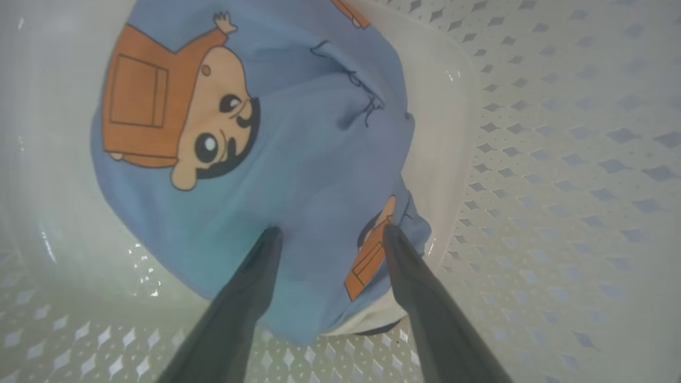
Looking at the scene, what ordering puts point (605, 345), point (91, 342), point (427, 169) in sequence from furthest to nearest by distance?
point (427, 169) > point (91, 342) > point (605, 345)

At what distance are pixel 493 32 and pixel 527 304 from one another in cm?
14.4

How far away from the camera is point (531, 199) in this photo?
13.6cm

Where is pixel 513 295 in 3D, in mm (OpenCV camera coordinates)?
(96, 50, 144)

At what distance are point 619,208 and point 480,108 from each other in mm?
90

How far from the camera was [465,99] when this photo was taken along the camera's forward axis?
16.9 centimetres

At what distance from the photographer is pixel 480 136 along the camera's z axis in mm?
164

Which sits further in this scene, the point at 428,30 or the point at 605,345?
the point at 428,30

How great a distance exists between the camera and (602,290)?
107 mm

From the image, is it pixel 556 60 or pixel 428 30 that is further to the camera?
pixel 428 30

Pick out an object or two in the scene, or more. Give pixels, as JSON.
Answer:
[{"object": "clothes", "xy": [298, 160]}]

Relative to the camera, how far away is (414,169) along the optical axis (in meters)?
0.191

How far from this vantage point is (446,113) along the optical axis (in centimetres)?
17.8

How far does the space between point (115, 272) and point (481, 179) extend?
0.238 metres

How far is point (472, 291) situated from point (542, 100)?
117 millimetres

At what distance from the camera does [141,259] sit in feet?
0.525

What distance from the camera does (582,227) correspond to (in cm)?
11.5

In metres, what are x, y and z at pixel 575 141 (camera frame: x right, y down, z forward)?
(0.108, -0.031, 0.117)
